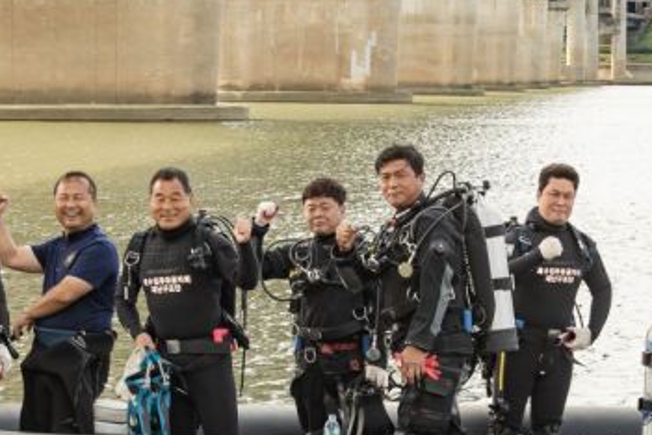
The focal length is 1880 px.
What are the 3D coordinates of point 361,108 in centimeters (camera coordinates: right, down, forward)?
(93, -285, 4948)

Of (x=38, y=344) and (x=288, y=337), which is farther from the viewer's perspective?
(x=288, y=337)

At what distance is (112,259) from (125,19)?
28204 mm

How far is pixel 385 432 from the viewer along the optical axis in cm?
736

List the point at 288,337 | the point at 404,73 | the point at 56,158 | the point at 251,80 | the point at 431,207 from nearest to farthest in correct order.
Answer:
1. the point at 431,207
2. the point at 288,337
3. the point at 56,158
4. the point at 251,80
5. the point at 404,73

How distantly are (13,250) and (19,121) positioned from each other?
2689 centimetres

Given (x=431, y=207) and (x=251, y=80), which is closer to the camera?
(x=431, y=207)

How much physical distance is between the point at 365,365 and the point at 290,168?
62.0 ft

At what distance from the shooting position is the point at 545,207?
7.99m

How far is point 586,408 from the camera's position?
852 centimetres

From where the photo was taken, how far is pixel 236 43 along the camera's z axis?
53.0 m

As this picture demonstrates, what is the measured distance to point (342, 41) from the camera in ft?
174

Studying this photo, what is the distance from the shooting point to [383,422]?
24.1 feet

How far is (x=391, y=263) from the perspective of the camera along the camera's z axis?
7.08 m

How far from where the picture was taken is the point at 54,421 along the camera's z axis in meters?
7.38

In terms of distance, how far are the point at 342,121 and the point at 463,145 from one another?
25.5ft

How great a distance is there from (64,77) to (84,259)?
92.4 ft

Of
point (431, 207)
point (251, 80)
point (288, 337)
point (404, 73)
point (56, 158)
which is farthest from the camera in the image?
point (404, 73)

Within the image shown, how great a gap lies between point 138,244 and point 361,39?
46.0 meters

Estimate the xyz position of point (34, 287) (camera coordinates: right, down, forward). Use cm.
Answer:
(-222, 53, 1436)

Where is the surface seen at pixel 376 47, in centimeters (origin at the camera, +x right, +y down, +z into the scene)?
(141, -478, 5305)

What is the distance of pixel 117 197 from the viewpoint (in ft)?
69.2

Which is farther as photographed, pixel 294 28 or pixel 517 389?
pixel 294 28
